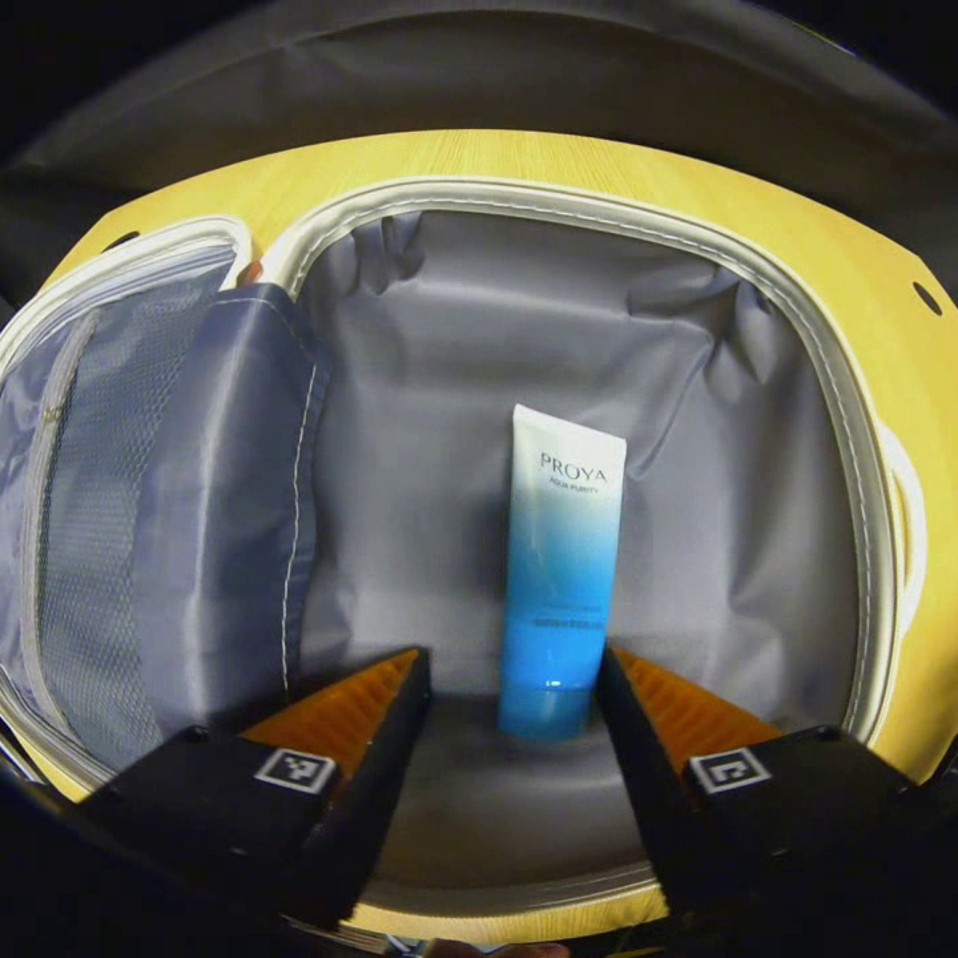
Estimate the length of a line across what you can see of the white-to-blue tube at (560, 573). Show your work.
Actual size ~ 3.6 cm
Opposite edges: (507, 571), (614, 576)
Size in pixels = sqrt((614 - 507)**2 + (576 - 571)**2) = 107 px
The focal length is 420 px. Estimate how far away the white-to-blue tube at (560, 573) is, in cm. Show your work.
Distance from the camera = focal length * actual size / size in pixels = 420 * 3.6 / 107 = 14.1 cm
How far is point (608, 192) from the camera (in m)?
0.234
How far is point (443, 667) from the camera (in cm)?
14.1
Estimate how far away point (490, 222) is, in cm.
13.9
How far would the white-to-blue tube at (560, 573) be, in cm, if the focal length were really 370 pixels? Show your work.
Distance from the camera = focal length * actual size / size in pixels = 370 * 3.6 / 107 = 12.4 cm
